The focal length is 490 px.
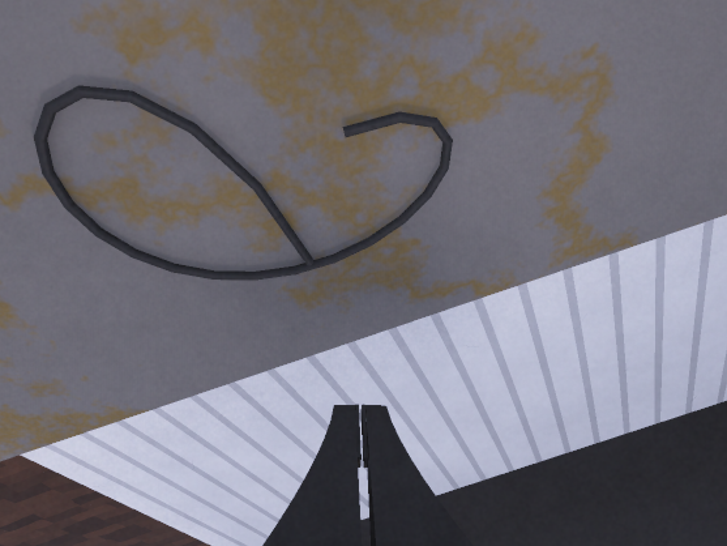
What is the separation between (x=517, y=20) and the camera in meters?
0.18

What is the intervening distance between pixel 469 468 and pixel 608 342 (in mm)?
173

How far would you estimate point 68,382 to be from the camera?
0.901 ft

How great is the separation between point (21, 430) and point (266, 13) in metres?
0.29

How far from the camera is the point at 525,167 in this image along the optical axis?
0.738 feet

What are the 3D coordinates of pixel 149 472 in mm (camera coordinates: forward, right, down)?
(354, -155, 144)

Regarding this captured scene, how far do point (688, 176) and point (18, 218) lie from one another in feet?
1.02

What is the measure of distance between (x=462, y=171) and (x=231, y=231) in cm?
10.9

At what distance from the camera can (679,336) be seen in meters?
0.34

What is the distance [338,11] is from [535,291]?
0.19 meters

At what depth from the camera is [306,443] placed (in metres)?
0.36

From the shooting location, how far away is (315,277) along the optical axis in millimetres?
250

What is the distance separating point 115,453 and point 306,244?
0.22m

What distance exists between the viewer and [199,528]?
0.43m

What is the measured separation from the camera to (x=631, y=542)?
1.635 feet

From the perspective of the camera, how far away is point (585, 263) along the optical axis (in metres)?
0.28

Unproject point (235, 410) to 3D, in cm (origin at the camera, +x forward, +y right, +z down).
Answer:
(31.9, -8.4, 9.0)

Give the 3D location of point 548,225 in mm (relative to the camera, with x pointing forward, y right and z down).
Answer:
(252, 95, -25)
